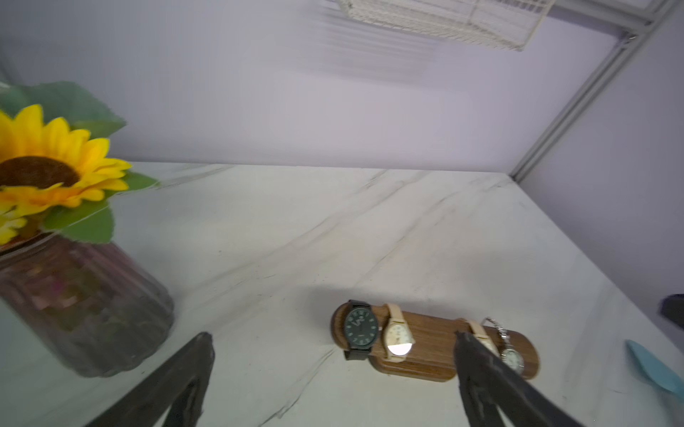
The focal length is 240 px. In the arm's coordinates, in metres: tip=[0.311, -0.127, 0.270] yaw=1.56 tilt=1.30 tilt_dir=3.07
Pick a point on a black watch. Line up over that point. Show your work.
Black watch: at (361, 328)
Where the gripper would land: below the picture
Gap right in the picture ≈ 0.059 m
Gap up in the picture ≈ 0.077 m
Picture right, in the arm's axes = (cos(yaw), sin(yaw)) = (cos(1.56), sin(1.56)) = (0.011, 1.000)
Picture up, in the arm's axes = (-sin(yaw), cos(yaw)) = (-1.000, 0.011)
Move = gap right × picture right + gap up × picture up = 0.059 × (0.011, 1.000) + 0.077 × (-1.000, 0.011) = (-0.076, 0.060) m
New position = tip + move = (0.311, -0.127) + (-0.076, 0.060) = (0.235, -0.067) m
Length of the move = √((-0.076)² + 0.060²) = 0.097 m
Lined up to begin with (within 0.02 m)? 0.097 ≥ 0.02, so no
